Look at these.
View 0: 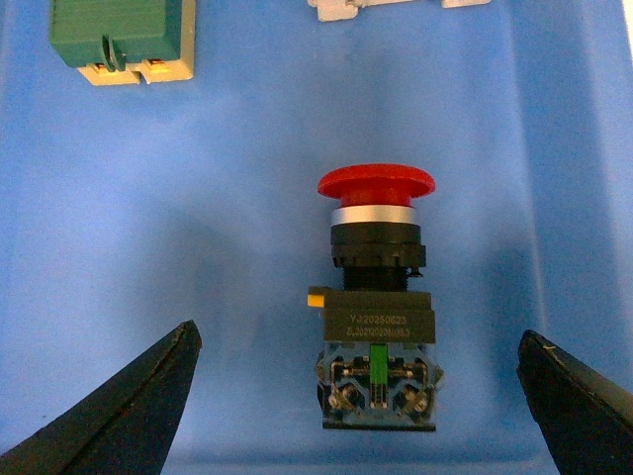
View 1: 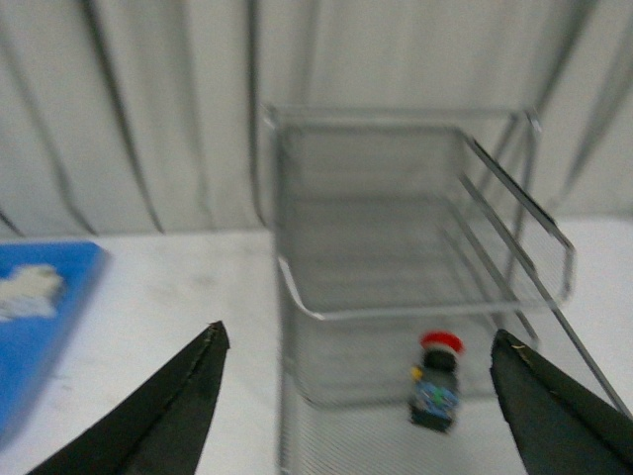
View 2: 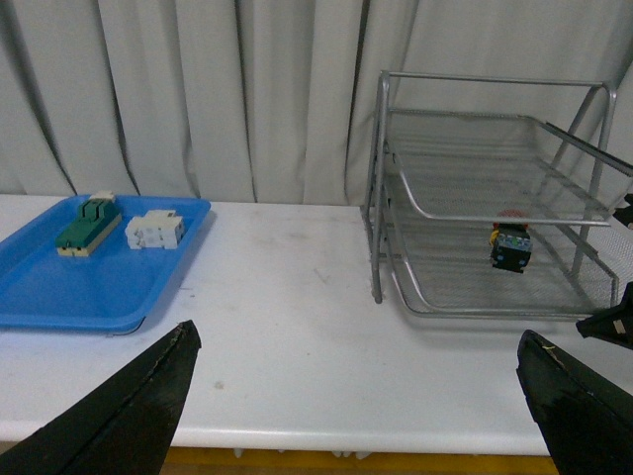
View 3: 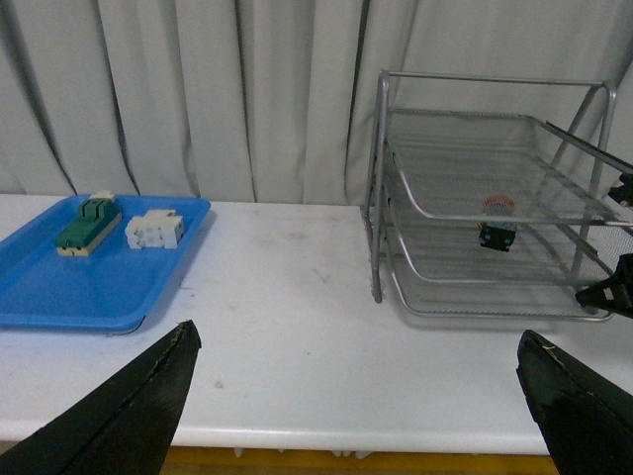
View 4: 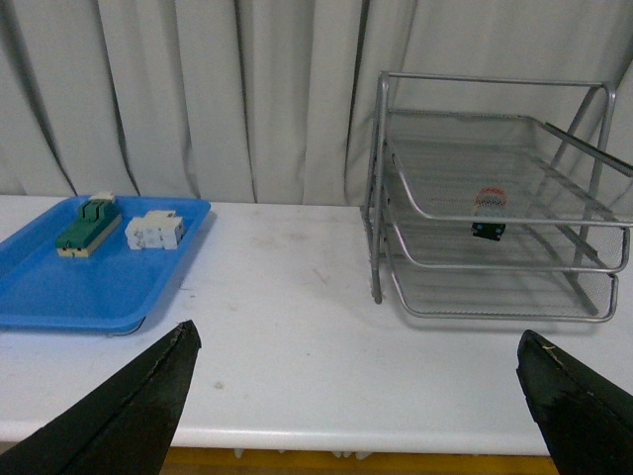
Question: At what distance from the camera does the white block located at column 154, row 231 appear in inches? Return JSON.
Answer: {"value_in": 23.9}

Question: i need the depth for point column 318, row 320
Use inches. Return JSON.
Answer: {"value_in": 19.1}

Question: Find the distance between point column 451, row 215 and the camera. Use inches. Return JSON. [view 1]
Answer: {"value_in": 26.1}

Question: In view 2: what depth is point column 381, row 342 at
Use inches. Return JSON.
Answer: {"value_in": 17.9}

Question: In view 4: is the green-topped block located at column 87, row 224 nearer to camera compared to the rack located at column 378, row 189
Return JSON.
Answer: {"value": false}

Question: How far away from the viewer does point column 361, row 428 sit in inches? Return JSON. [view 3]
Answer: {"value_in": 14.2}

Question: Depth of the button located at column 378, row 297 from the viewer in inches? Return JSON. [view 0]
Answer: {"value_in": 4.3}

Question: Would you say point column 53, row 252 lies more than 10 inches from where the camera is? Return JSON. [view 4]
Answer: {"value": true}

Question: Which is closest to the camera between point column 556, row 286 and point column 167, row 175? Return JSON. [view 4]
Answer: {"value": "point column 556, row 286"}

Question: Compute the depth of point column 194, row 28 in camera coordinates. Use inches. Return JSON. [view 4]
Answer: {"value_in": 22.5}

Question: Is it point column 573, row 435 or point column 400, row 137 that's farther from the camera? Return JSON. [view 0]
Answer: {"value": "point column 400, row 137"}

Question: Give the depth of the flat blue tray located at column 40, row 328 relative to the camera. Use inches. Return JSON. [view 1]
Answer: {"value_in": 19.1}

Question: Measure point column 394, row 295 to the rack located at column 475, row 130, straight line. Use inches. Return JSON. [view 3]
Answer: {"value_in": 12.9}

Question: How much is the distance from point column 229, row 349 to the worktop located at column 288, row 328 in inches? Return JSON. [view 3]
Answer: {"value_in": 2.9}

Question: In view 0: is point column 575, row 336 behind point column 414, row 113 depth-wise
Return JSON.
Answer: {"value": false}

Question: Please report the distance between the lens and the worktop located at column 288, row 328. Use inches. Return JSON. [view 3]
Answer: {"value_in": 18.6}

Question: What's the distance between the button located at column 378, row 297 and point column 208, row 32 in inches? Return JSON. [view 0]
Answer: {"value_in": 5.3}

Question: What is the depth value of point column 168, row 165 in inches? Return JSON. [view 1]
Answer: {"value_in": 22.3}

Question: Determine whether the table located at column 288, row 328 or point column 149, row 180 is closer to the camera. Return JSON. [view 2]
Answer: {"value": "table located at column 288, row 328"}

